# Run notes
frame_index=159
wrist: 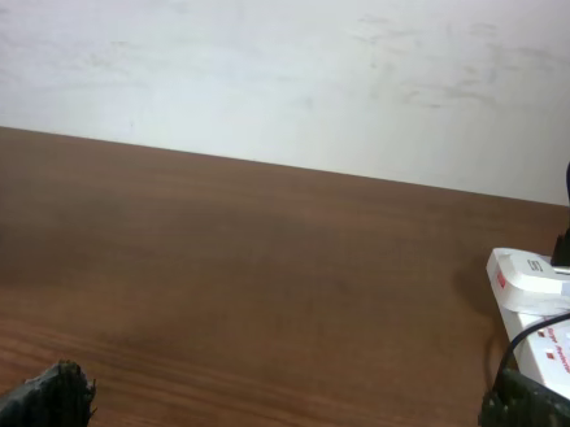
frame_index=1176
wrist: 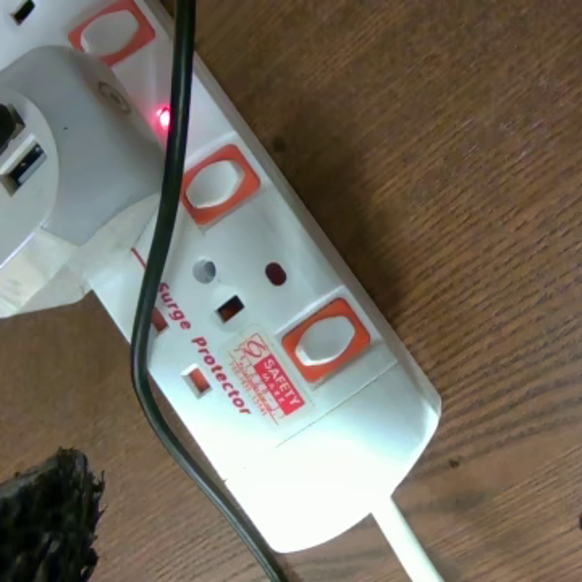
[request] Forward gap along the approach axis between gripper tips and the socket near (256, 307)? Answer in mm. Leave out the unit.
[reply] 67
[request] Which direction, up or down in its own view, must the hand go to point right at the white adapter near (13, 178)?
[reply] up
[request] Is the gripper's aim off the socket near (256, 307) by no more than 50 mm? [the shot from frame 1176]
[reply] Yes.
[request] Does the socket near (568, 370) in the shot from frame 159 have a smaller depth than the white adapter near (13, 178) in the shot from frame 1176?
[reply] No.
